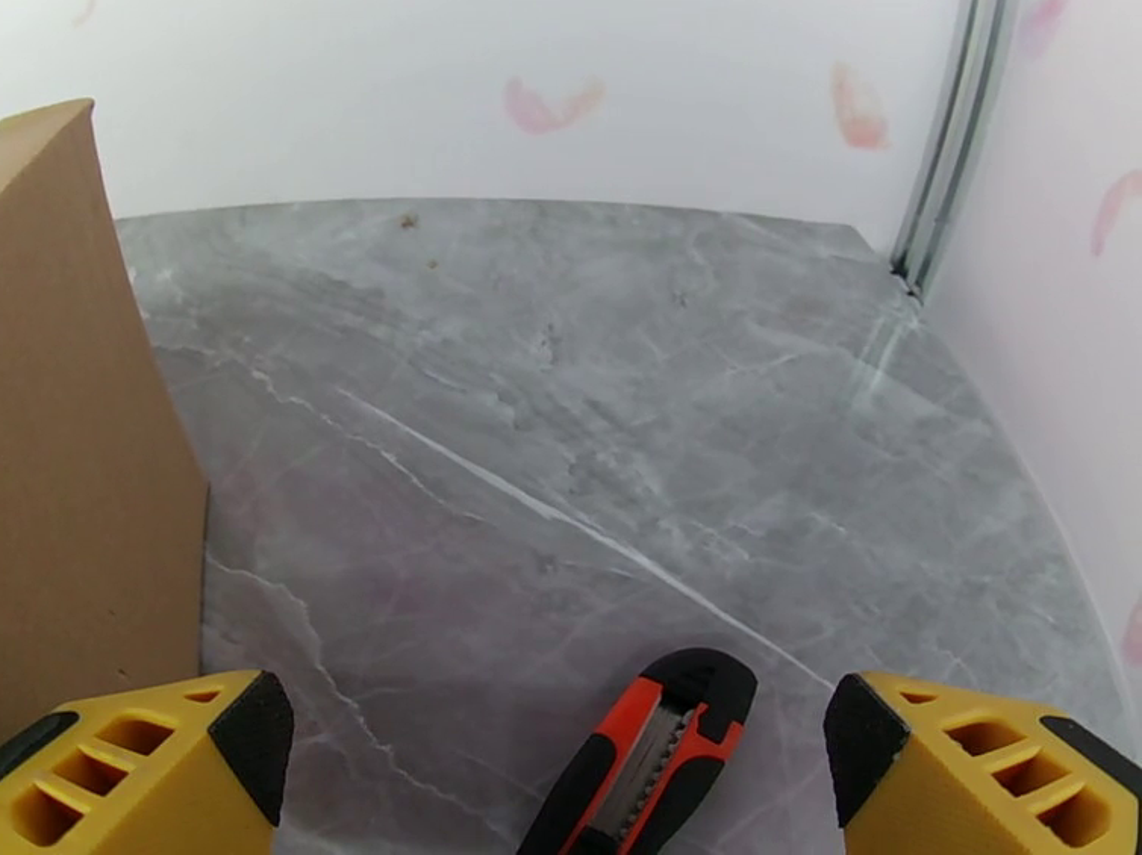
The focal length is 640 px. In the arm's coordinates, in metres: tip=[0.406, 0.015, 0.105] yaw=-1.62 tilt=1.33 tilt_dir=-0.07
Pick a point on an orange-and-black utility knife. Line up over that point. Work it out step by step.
Orange-and-black utility knife: pixel (650, 752)
Spot straight below the gripper: (543, 812)
Offset right in the picture ≈ 0.031 m
Offset up in the picture ≈ 0.019 m
Picture right, in the arm's axes = (cos(yaw), sin(yaw)) = (cos(-1.62), sin(-1.62)) = (-0.049, -0.999)
Picture up, in the arm's axes = (-sin(yaw), cos(yaw)) = (0.999, -0.049)
Move = offset right × picture right + offset up × picture up = 0.031 × (-0.049, -0.999) + 0.019 × (0.999, -0.049) = (0.017, -0.032) m
Target = tip + move = (0.406, 0.015) + (0.017, -0.032) = (0.423, -0.017) m
Distance to move = √(0.017² + (-0.032)²) = 0.036 m
Lined up to begin with (within 0.02 m)? 0.036 ≥ 0.02, so no
